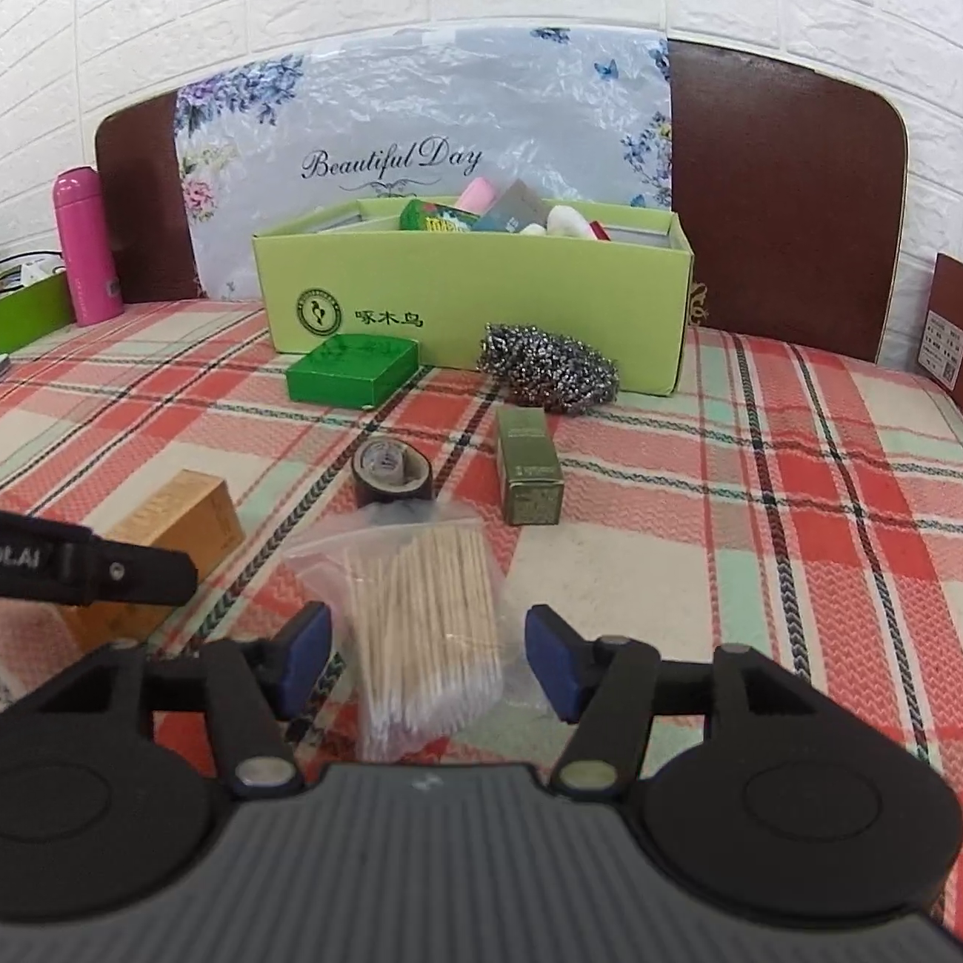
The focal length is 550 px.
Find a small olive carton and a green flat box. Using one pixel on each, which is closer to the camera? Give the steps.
Small olive carton: at (529, 467), depth ~ 21.5 cm
Green flat box: at (351, 369), depth ~ 30.4 cm
Compare the depths: 21.5 < 30.4
Closer: small olive carton
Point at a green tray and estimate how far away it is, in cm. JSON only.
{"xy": [3, 315], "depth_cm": 47.2}
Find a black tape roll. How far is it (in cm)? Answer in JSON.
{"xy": [392, 471], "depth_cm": 22.0}
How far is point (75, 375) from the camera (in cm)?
39.7
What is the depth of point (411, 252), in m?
0.302
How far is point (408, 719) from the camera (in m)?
0.126
